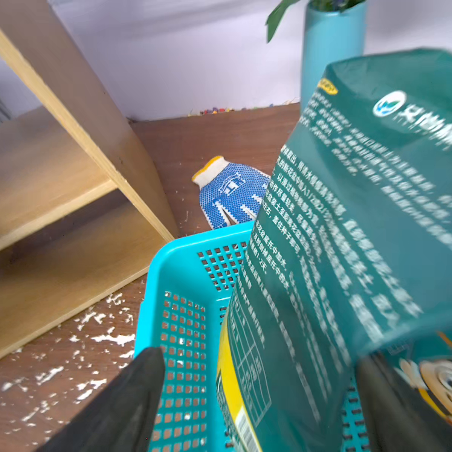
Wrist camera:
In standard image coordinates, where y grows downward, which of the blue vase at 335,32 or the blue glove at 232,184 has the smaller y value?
the blue vase
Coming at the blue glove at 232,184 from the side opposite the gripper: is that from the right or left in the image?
left
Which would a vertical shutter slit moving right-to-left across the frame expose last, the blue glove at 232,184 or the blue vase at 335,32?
the blue glove
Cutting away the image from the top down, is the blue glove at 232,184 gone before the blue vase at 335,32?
no
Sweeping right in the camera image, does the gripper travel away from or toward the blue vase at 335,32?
toward
